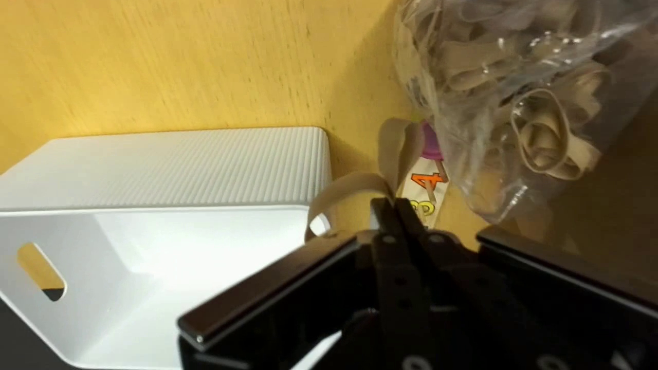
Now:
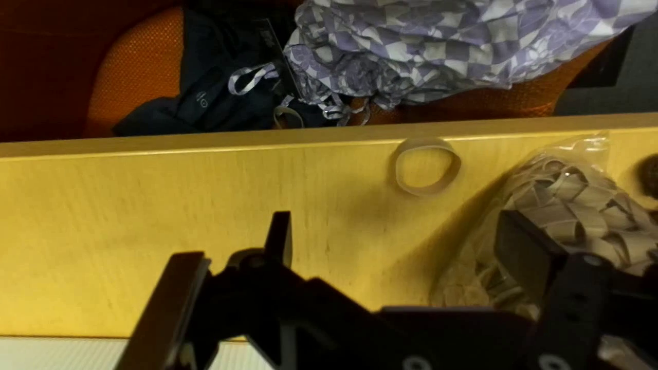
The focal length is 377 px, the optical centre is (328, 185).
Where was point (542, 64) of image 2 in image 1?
out of view
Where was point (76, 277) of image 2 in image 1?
[138, 78]
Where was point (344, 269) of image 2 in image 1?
[323, 51]
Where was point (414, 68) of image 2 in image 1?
out of view
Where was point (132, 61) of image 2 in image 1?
out of view
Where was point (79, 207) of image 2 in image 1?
[131, 14]
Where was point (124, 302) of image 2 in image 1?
[173, 98]
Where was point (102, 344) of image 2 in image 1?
[163, 134]
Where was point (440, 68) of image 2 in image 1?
out of view
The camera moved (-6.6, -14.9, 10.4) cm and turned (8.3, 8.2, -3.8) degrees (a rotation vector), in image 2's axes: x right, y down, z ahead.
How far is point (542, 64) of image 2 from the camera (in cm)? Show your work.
In image 1: out of view, so can't triangulate
Estimated depth ≈ 23.1 cm
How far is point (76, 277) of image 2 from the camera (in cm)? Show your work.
In image 1: (138, 78)
Lens distortion: small
With the camera's turn undone = (138, 78) rotated by (-8.3, -8.2, 3.8) degrees = (79, 114)
Shift in y = 114 − 277 = -163 px
Pixels from centre = 114 − 185 = -71 px
Depth = (focal length × move down − pixels from centre × move ahead) ÷ shift = (377 × (-14.9) − (-71) × 10.4) ÷ (-163) = (-5617.3 − (-738.4)) ÷ (-163) = -4878.9 ÷ (-163) = 29.9 cm
